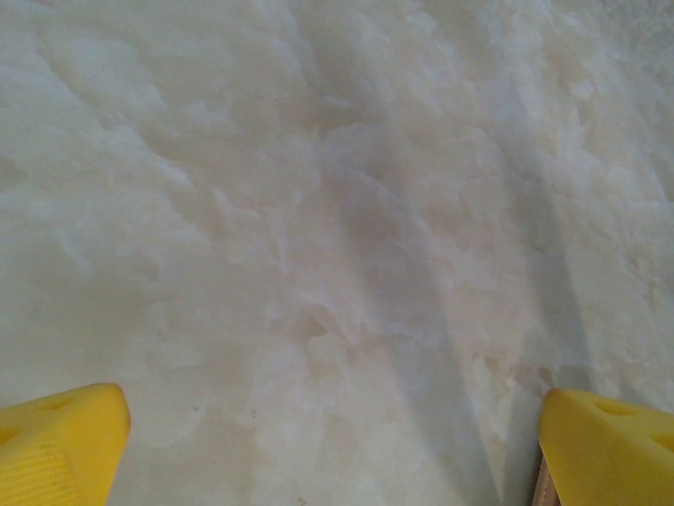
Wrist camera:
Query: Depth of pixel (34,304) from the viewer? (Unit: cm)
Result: 13.4 centimeters
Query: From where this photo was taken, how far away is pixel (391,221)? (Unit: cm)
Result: 19.8 centimeters
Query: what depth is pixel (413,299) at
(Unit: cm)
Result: 19.3 centimeters
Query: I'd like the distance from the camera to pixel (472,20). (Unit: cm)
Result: 25.4 centimeters
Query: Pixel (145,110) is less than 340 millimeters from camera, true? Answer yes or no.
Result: Yes
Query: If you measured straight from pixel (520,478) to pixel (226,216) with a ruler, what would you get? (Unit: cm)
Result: 18.3 centimeters
